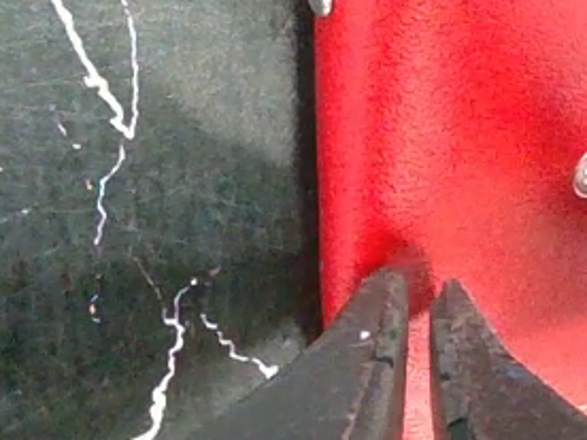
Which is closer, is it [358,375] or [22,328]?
[358,375]

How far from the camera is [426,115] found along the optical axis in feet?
0.452

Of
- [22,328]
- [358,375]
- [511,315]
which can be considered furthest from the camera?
[511,315]

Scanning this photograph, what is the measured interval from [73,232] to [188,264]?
19 mm

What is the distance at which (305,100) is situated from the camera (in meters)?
0.146

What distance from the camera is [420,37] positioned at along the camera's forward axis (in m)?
0.132

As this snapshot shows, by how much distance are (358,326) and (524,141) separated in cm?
4.8

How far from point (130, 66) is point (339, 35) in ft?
0.098

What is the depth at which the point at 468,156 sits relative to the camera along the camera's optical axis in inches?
5.66

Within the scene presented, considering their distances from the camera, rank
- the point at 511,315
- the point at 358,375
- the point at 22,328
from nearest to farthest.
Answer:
the point at 358,375 → the point at 22,328 → the point at 511,315

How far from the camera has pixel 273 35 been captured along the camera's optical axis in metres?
0.139

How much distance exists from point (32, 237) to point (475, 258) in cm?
6.9

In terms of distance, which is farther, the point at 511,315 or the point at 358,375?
the point at 511,315

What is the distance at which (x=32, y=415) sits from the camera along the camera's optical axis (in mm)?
145

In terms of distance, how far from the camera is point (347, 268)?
5.91 inches

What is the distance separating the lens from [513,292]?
0.524ft

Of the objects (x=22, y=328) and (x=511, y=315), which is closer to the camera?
(x=22, y=328)

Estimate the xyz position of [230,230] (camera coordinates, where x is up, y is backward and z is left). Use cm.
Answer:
(-0.2, -14.8, 0.9)

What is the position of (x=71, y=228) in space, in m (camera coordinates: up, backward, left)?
(-0.001, -0.137, 0.031)

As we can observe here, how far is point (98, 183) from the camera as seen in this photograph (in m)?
0.136

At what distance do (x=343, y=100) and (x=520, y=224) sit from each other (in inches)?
1.54

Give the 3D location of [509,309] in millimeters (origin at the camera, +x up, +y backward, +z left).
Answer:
(-16, -161, -39)

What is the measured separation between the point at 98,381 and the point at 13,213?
1.22 inches
